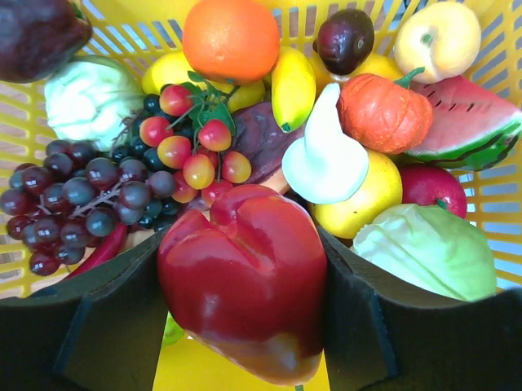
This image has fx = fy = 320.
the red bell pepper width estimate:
55 millimeters.
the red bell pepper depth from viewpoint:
93 millimeters.
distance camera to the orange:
229 millimeters.
